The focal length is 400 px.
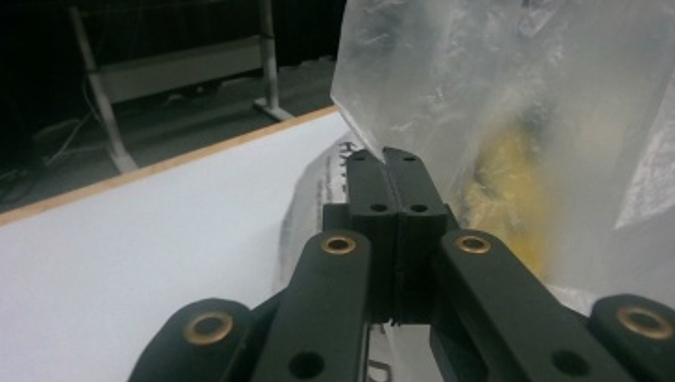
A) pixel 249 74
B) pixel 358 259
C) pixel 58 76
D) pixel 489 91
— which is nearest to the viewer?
pixel 358 259

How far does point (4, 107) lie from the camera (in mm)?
1475

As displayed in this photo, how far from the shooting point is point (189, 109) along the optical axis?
2134mm

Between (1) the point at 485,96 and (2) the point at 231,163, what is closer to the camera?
(1) the point at 485,96

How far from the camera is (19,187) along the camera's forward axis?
155.7 cm

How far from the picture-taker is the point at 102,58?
5.799 ft

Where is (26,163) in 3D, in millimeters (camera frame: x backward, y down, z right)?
(-1608, -108, -1213)

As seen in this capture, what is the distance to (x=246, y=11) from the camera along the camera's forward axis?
6.698 ft

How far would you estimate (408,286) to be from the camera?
0.087 metres

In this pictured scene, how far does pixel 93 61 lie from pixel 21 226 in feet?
4.557

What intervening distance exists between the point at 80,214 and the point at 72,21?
1361 millimetres

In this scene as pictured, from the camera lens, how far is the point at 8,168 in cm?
159.6

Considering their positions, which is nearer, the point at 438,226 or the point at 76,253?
the point at 438,226

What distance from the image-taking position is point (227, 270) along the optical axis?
0.343 metres

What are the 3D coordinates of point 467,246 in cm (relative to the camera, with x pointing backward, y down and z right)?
(-7.8, 1.1, 2.6)

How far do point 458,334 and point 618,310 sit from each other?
25mm

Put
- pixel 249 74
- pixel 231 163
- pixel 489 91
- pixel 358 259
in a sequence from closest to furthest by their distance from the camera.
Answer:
pixel 358 259, pixel 489 91, pixel 231 163, pixel 249 74

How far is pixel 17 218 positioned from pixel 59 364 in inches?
8.19

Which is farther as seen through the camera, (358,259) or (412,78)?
(412,78)

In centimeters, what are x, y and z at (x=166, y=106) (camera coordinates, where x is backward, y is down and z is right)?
(-214.1, -44.6, -89.4)

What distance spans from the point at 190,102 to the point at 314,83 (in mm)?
726

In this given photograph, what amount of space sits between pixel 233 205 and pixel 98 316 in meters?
0.154

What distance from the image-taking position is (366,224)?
87mm
